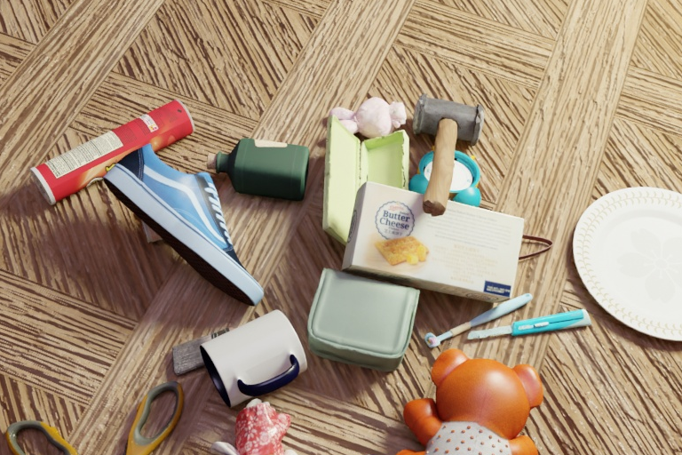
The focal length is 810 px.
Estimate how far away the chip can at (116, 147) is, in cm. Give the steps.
Opposite edges: (40, 188), (189, 113)
Real size parallel to the image plane ≈ 22.0 cm
Size in the image = √((189 − 40)² + (188 − 113)²) = 167 px
Distance from the camera = focal length × real size / size in the image = 810 × 22.0 / 167 = 106.7 cm
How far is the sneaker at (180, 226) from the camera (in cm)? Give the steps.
Opposite edges: (115, 164), (262, 299)
Real size parallel to the image plane ≈ 24.2 cm
Size in the image = √((262 − 115)² + (299 − 164)²) = 200 px
Distance from the camera = focal length × real size / size in the image = 810 × 24.2 / 200 = 98.0 cm
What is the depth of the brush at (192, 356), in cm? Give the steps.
Opposite edges: (172, 359), (282, 314)
Real size parallel to the image plane ≈ 14.3 cm
Size in the image = √((282 − 172)² + (359 − 314)²) = 119 px
Distance from the camera = focal length × real size / size in the image = 810 × 14.3 / 119 = 97.3 cm
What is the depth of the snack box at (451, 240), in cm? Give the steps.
Opposite edges: (351, 222), (519, 263)
Real size parallel to the image plane ≈ 21.1 cm
Size in the image = √((519 − 351)² + (263 − 222)²) = 173 px
Distance from the camera = focal length × real size / size in the image = 810 × 21.1 / 173 = 98.8 cm
